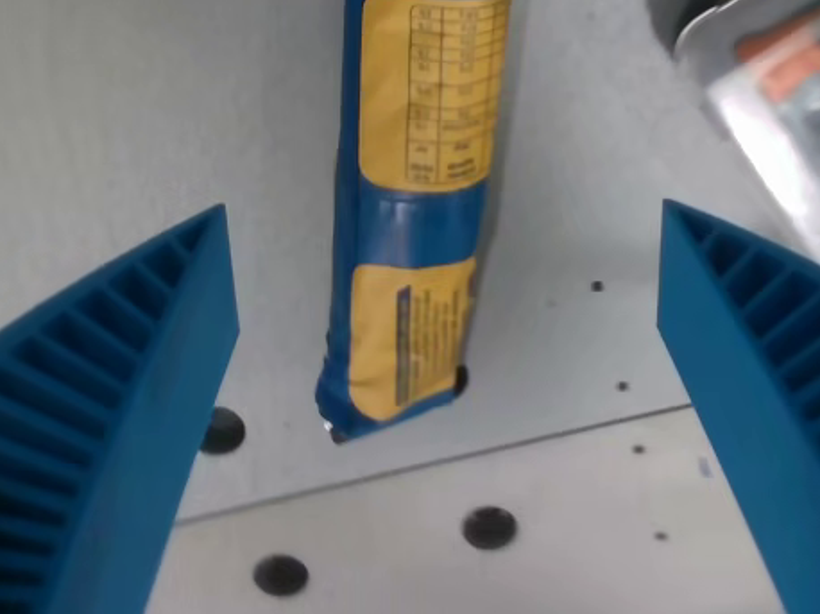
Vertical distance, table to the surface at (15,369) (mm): 178
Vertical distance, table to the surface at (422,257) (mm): 31
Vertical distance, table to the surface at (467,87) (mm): 30
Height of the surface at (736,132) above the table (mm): 21
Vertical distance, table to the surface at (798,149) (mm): 21
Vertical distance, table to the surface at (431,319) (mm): 27
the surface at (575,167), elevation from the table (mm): 0
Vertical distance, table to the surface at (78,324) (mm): 168
